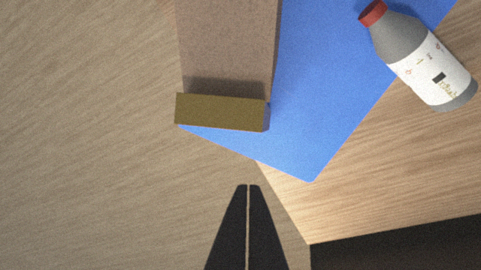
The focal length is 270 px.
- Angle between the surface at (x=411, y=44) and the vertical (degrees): 81
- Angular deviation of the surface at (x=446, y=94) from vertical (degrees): 78
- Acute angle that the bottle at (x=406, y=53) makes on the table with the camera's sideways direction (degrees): 38
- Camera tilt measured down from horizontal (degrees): 56
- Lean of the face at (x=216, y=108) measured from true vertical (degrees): 60
